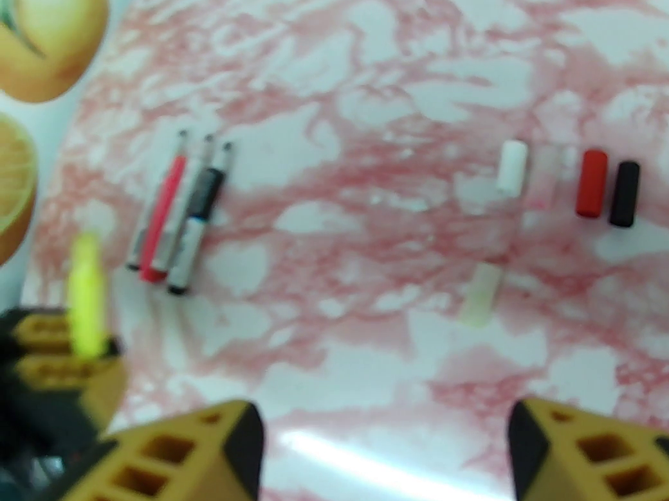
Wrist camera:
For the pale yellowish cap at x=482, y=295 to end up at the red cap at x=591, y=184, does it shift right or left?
right
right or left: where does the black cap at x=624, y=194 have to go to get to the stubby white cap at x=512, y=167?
left
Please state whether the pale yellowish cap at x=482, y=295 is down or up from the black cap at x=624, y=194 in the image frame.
down
